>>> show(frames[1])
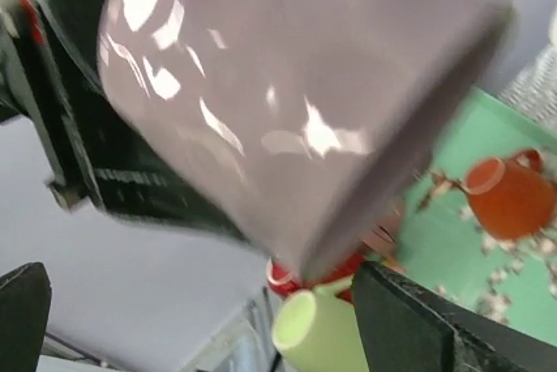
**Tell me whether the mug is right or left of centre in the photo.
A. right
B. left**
A.

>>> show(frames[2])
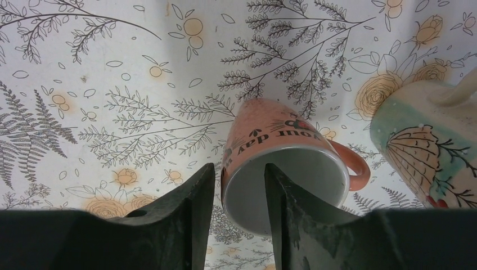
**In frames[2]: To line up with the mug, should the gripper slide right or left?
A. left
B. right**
B.

